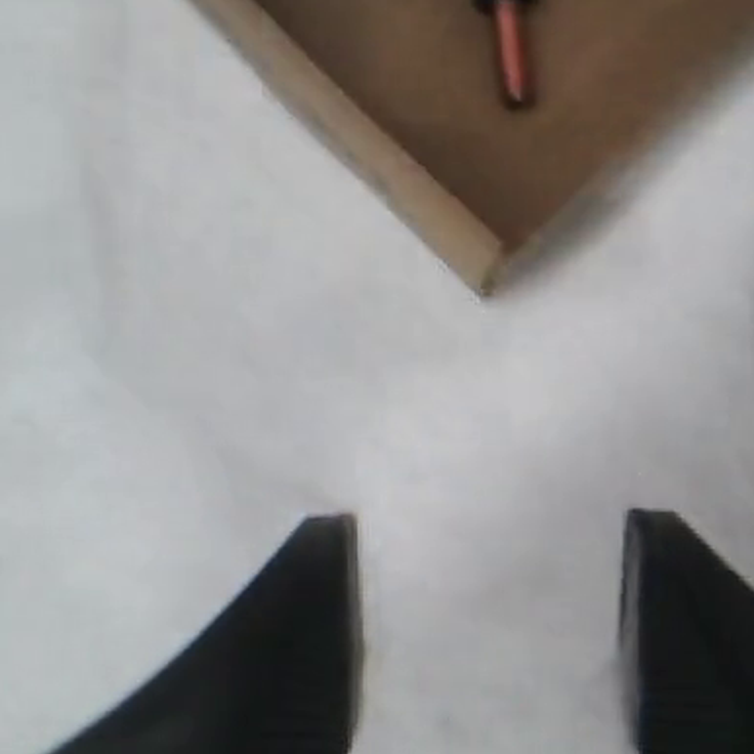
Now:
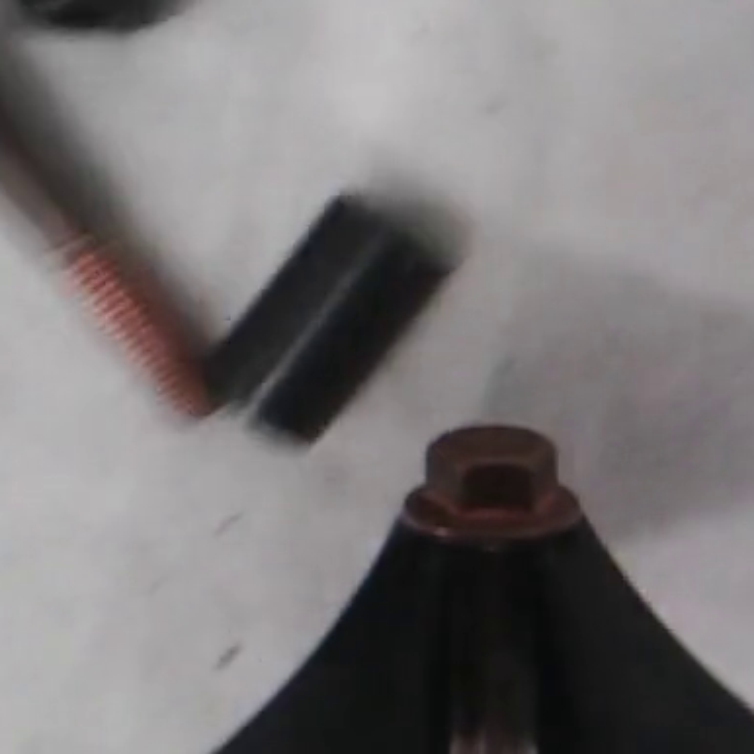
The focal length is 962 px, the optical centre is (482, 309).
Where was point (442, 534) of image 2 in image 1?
on the gripper
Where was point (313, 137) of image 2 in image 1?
[717, 340]
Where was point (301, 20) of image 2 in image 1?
[734, 274]
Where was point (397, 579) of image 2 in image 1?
on the gripper
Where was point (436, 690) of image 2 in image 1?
on the gripper
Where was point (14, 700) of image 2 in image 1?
[396, 635]
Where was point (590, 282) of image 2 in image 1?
out of view
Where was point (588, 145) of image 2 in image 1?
out of view
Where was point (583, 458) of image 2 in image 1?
out of view
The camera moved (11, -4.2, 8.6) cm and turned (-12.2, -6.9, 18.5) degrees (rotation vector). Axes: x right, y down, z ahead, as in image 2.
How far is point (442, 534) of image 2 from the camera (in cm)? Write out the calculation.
Same point in image 1: it moves with the camera, so can't triangulate
Depth by eye ≈ 10.5 cm
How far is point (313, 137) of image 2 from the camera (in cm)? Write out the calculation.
Same point in image 1: (717, 340)
Lens distortion: small
Without the rotation = (717, 340) rotated by (12.2, 6.9, -18.5) degrees = (813, 32)
Disparity in x = 813 - 313 = 500 px
Pixels from centre = 813 - 482 = 331 px
Depth = (focal length × move right - pixels from centre × move ahead) / disparity = (962 × 11 - 331 × 8.6) / 500 = (10582 - 2846.6) / 500 = 7735.4 / 500 = 15.5 cm
